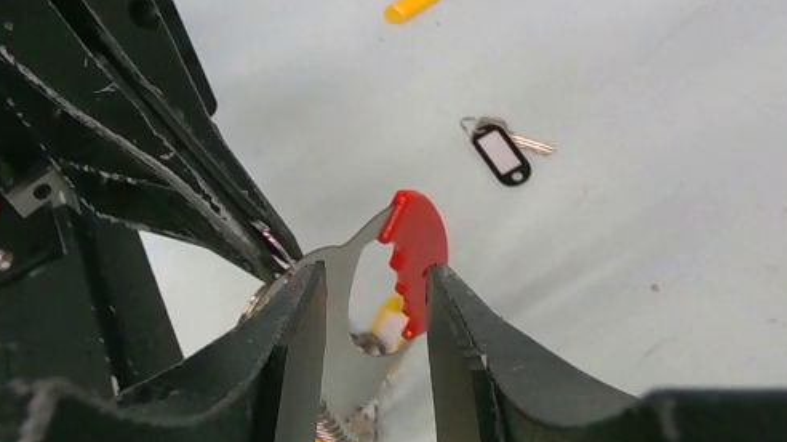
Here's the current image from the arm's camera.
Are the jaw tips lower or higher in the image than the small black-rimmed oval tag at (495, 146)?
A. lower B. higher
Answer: A
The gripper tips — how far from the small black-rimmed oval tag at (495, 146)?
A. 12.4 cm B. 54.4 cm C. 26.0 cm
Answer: C
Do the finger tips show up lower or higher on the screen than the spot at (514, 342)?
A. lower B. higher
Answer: B
